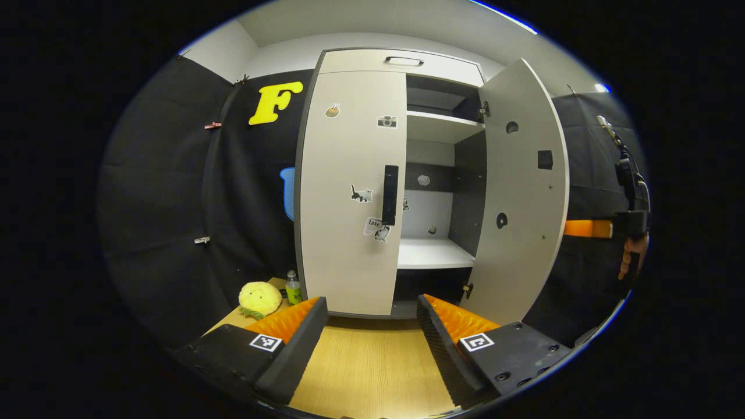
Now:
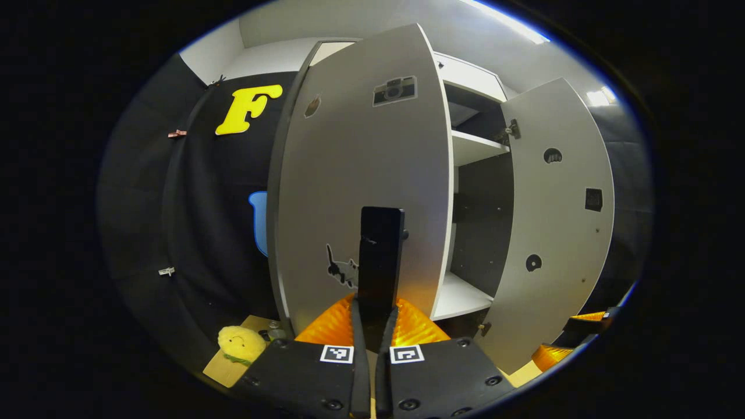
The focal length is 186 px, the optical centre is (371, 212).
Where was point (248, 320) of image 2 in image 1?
[271, 281]
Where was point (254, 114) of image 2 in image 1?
[280, 107]
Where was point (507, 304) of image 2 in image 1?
[487, 263]
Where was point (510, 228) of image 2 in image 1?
[486, 193]
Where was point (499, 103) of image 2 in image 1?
[476, 88]
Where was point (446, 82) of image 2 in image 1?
[425, 77]
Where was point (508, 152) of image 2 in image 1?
[484, 129]
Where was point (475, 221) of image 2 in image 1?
[465, 190]
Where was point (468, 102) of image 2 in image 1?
[453, 90]
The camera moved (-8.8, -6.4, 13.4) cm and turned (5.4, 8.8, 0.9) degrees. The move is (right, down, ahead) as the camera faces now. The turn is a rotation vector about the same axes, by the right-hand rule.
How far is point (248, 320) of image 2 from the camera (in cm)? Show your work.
Same point in image 1: (271, 281)
Lens distortion: too large to triangulate
Depth by eye ≈ 59.4 cm
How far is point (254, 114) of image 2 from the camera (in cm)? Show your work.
Same point in image 1: (280, 107)
Lens distortion: too large to triangulate
Depth by eye ≈ 57.0 cm
